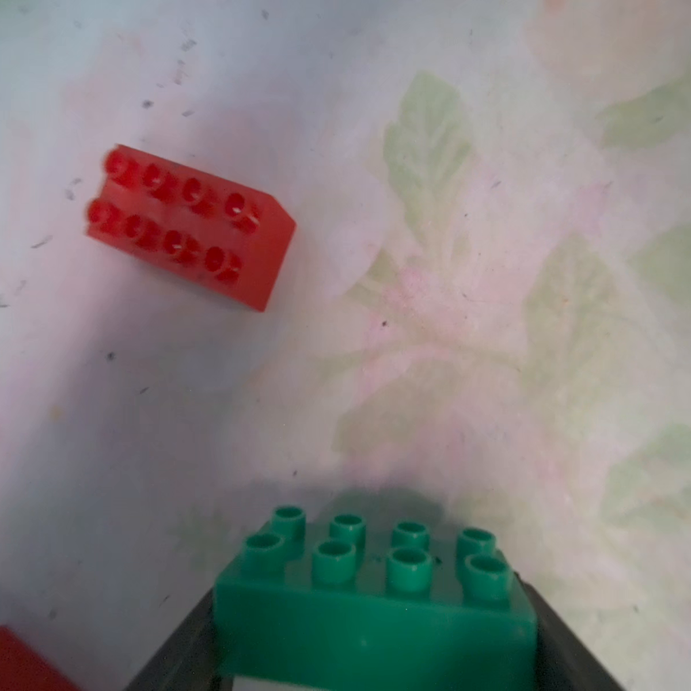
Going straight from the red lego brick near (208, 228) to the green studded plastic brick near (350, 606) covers 0.105 m.
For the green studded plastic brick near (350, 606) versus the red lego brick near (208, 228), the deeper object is the red lego brick.
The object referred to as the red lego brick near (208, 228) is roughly 0.064 m long.
